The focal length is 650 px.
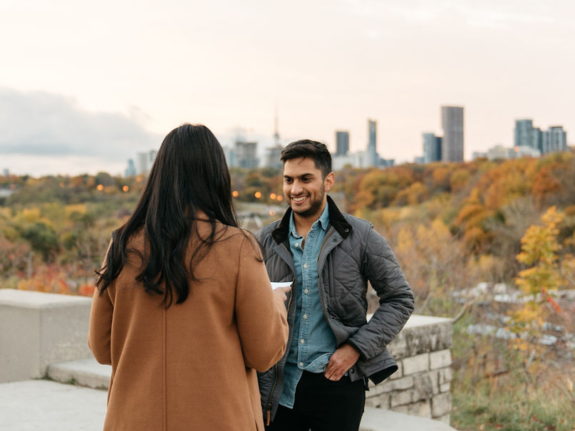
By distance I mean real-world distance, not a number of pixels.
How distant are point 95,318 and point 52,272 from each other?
12773 mm

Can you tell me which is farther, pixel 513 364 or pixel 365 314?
pixel 513 364

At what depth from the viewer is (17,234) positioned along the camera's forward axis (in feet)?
86.3

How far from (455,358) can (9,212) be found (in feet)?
108

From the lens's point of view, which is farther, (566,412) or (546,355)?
(546,355)

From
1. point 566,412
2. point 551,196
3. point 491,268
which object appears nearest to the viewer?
point 566,412

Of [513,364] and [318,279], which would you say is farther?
[513,364]

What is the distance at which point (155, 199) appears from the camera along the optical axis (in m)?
1.93

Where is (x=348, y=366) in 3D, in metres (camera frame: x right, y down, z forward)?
(0.24, 0.60, 2.61)

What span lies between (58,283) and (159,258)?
9.89 m

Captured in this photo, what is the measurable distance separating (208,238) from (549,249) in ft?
37.8

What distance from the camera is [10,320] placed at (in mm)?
5500

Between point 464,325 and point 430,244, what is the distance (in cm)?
456

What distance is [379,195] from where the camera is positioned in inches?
1978

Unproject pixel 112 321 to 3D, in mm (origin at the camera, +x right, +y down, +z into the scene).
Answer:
(-541, 328, 1998)

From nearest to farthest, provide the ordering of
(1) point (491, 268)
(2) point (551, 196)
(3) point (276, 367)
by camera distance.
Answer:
(3) point (276, 367) → (1) point (491, 268) → (2) point (551, 196)

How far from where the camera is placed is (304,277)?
2.71 m

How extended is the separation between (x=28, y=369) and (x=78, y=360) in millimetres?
402

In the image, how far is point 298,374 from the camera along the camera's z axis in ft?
8.62

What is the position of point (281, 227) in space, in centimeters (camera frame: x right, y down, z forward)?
(-3, 5, 283)

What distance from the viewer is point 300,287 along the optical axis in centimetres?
271

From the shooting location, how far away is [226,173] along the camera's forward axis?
2.03 meters

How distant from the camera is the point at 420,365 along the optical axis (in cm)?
515
